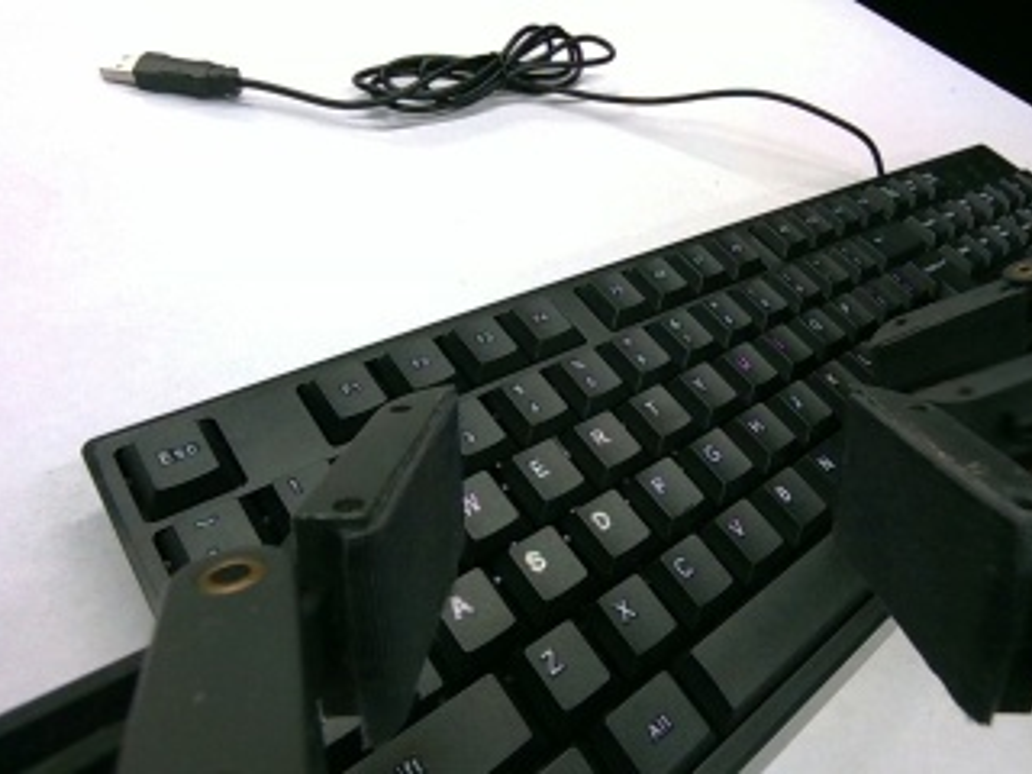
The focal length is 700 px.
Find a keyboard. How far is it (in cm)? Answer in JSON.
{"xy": [659, 607], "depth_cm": 15.0}
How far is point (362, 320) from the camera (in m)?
0.21
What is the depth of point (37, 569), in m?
0.14
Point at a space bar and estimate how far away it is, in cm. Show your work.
Pixel: (746, 656)
Edges: (746, 603), (800, 659)
Size in pixels = √((800 - 746)² + (659 - 603)²) = 78 px
Actual size ≈ 1.6 cm
Depth = focal length · actual size / size in pixels = 700 · 1.6 / 78 = 14.4 cm
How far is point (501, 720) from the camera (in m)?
0.13
